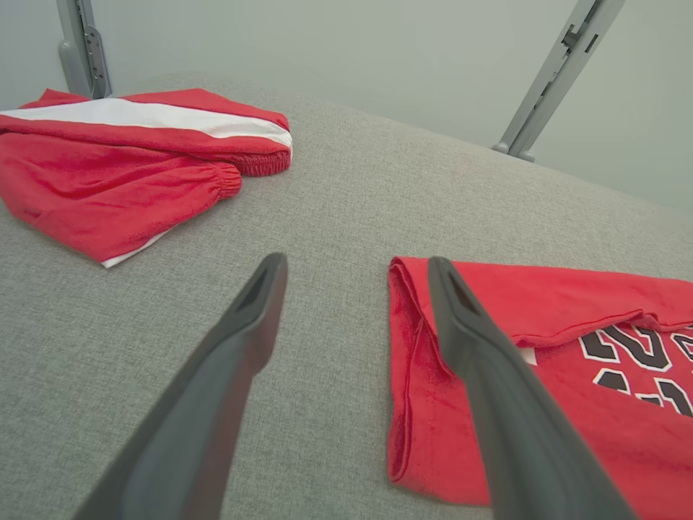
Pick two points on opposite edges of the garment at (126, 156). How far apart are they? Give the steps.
Real size ≈ 19.0 cm
Edges: (7, 206), (250, 106)
Size in pixels = √((250 − 7)² + (206 − 106)²) = 263 px
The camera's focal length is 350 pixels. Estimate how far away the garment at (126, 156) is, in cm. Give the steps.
Depth = focal length × real size / size in pixels = 350 × 19.0 / 263 = 25.3 cm
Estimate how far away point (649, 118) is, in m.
0.747
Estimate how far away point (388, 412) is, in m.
0.199
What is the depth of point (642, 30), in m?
0.649
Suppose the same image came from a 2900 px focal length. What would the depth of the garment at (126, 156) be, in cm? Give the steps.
Depth = focal length × real size / size in pixels = 2900 × 19.0 / 263 = 209.5 cm
